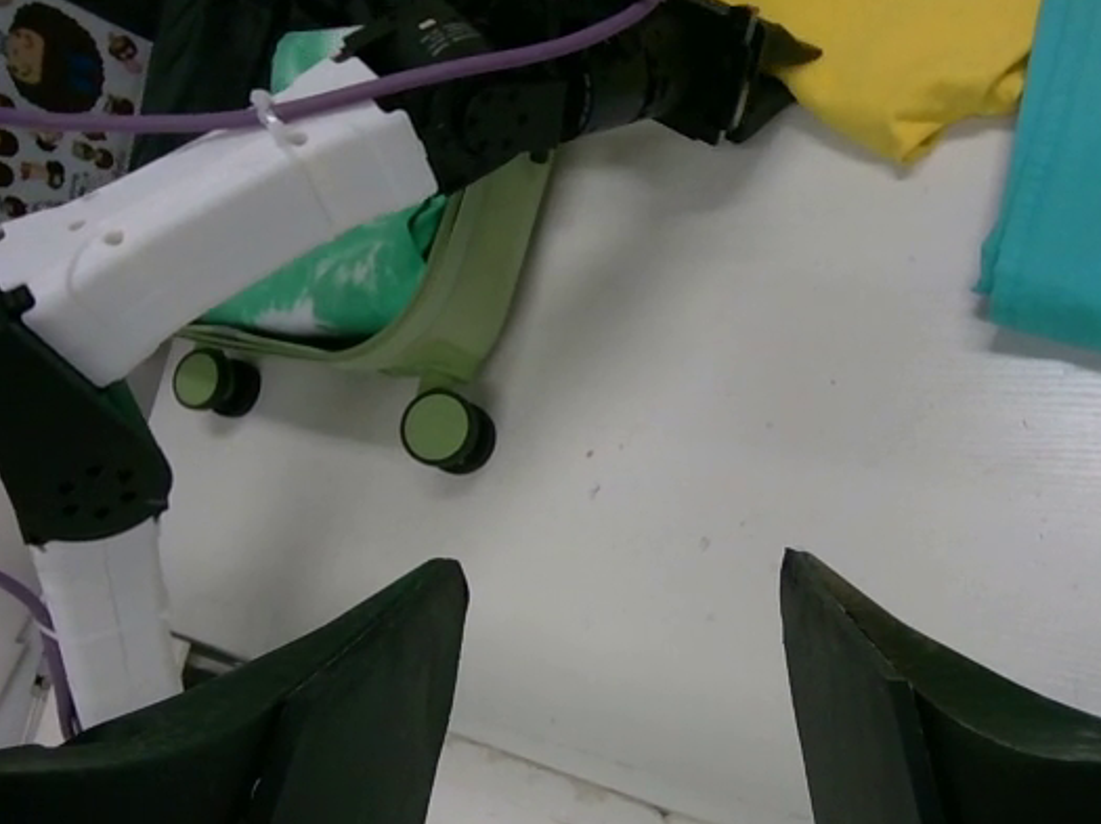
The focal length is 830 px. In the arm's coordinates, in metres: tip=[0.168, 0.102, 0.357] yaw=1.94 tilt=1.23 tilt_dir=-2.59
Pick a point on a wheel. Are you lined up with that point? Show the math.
Wheel: pixel (447, 432)
Spot straight below the gripper: (938, 672)
Offset right in the picture ≈ -0.295 m
Offset up in the picture ≈ 0.169 m
Picture right, in the arm's axes = (cos(yaw), sin(yaw)) = (cos(1.94), sin(1.94)) = (-0.361, 0.933)
Picture up, in the arm's axes = (-sin(yaw), cos(yaw)) = (-0.933, -0.361)
Move = offset right × picture right + offset up × picture up = -0.295 × (-0.361, 0.933) + 0.169 × (-0.933, -0.361) = (-0.051, -0.336) m
New position = tip + move = (0.168, 0.102) + (-0.051, -0.336) = (0.117, -0.234) m
Distance to move = √((-0.051)² + (-0.336)²) = 0.340 m
Lined up (within 0.02 m)? 0.340 ≥ 0.02, so no
